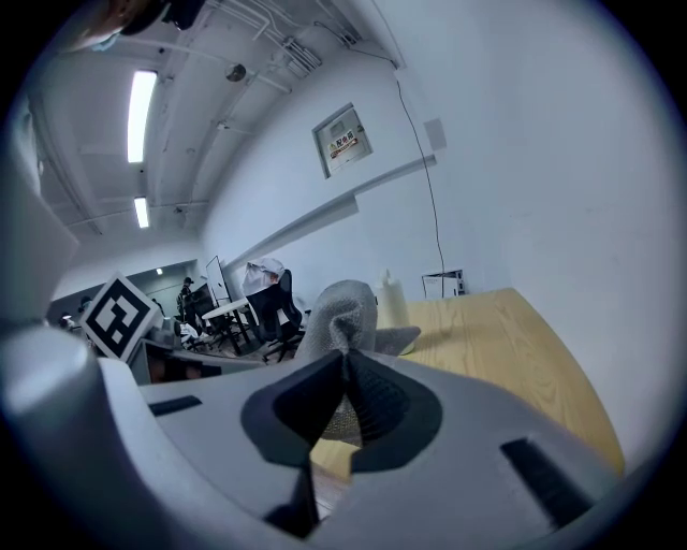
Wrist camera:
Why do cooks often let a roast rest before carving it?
Resting helps the meat hold on to its juices when it is cut.
What's the depth to the surface at (245,225)? (Unit: m) Just the number.
2.13
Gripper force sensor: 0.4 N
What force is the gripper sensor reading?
The gripper force sensor reads 0.4 N.
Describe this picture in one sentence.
A fisheye view from a gripper shows its jaws at a grey textured cloth item by a wooden-topped table, with a white-walled room, office chair and ceiling lights behind.
Identify the one closer to the camera: the point @ (392,302) or the surface at (280,235).
point @ (392,302)
In this picture, how far from the camera is the surface at (300,306)? (Unit: m) Just the number.
2.09
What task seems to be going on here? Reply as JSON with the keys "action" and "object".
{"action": "gripping or handling", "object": "grey textured cloth item"}
Depth reading at the surface at (209,225)? (Unit: m) Just the number.
3.05
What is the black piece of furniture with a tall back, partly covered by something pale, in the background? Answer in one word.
Chair
